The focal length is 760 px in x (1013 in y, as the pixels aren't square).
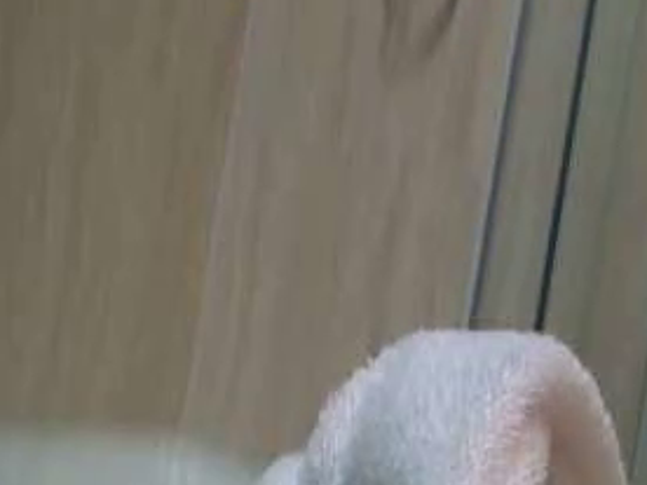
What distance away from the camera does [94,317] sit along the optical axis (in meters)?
1.360

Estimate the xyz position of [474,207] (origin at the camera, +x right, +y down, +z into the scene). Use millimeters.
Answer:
(243, -43, 1202)

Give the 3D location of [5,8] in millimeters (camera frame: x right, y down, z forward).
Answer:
(-312, -175, 819)

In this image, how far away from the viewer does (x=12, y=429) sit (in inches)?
49.56

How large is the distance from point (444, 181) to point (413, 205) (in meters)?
0.061

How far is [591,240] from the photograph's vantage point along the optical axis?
1.076 metres

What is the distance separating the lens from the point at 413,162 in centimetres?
128.4

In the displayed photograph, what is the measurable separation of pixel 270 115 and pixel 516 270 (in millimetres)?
566

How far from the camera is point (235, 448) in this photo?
1426 millimetres

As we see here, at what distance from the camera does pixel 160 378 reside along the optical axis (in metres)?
1.480

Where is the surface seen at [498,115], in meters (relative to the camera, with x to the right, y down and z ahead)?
(0.281, -0.152, 1.205)

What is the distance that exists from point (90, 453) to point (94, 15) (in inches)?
21.81

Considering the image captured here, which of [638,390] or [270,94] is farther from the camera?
[270,94]

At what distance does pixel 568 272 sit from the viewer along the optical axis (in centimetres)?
109.0

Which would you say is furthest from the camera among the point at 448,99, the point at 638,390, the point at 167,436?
the point at 167,436

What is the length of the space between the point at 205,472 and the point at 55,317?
13.45 inches

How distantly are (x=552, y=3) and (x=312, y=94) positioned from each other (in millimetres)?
461

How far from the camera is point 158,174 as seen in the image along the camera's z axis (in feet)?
4.693

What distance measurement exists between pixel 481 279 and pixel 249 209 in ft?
1.642

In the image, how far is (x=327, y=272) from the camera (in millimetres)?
1358

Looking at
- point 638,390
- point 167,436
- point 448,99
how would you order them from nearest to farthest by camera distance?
point 638,390 < point 448,99 < point 167,436

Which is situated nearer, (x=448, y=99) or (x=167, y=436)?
(x=448, y=99)
